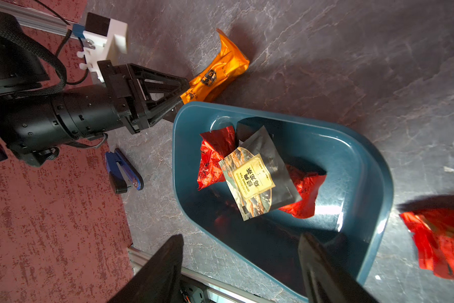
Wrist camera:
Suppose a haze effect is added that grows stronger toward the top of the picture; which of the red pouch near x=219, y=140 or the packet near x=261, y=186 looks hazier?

the red pouch

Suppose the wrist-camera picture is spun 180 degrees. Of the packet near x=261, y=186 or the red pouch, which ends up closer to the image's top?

the packet

